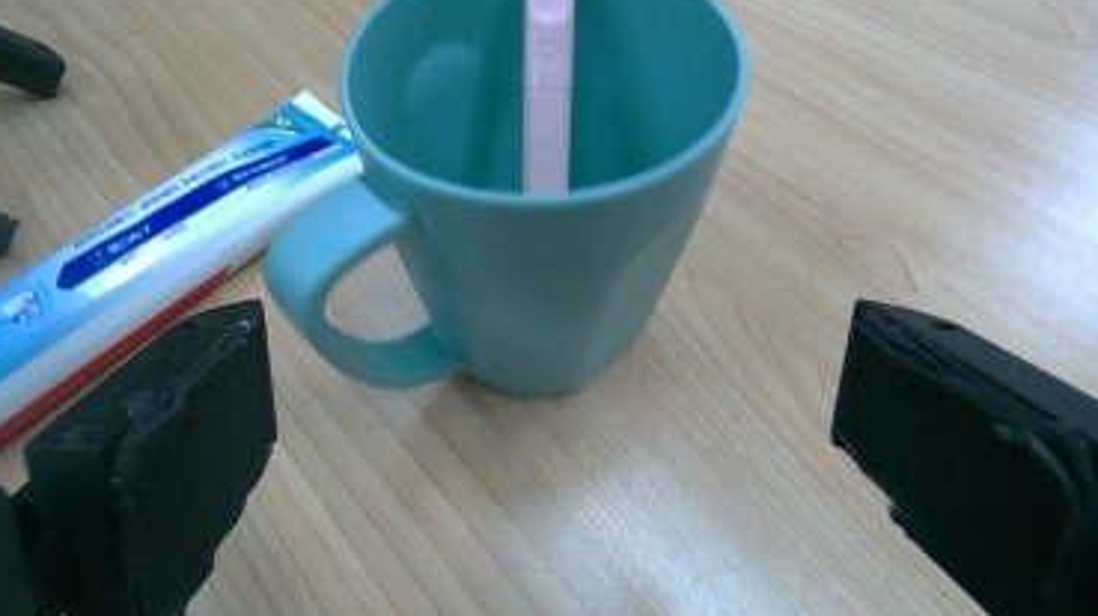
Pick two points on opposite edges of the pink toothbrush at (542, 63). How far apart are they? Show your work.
Actual size ≈ 1.2 cm
Endpoints: (525, 63), (572, 63)
Size in pixels = 572 − 525 = 47 px
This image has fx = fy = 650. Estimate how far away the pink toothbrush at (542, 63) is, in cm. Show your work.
Distance = focal length × actual size ÷ size in pixels = 650 × 1.2 ÷ 47 = 16.6 cm
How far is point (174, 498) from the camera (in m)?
0.066
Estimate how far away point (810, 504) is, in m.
0.180
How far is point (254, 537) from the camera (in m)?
0.184
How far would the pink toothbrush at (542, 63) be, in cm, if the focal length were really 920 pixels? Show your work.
Distance = focal length × actual size ÷ size in pixels = 920 × 1.2 ÷ 47 = 23.5 cm
